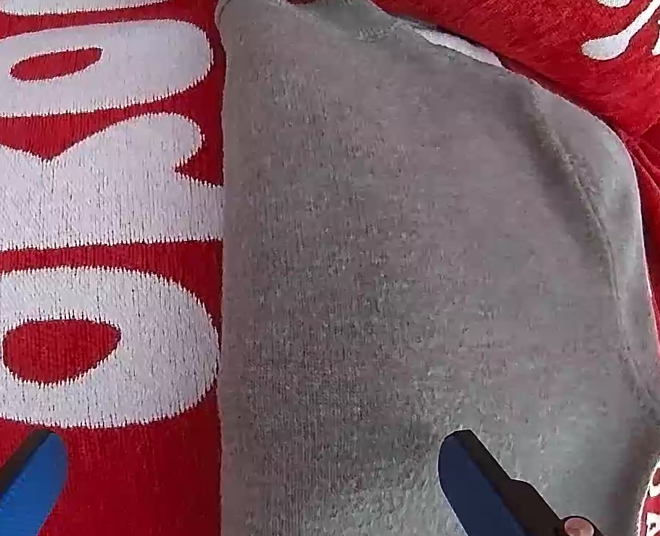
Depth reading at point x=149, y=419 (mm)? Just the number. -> 141
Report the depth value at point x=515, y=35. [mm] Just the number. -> 225
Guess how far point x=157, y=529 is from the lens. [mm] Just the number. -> 131
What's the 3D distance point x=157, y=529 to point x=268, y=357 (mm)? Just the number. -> 84
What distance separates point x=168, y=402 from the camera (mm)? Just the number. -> 145
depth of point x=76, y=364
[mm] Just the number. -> 138
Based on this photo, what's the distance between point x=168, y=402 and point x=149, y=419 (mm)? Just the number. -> 10
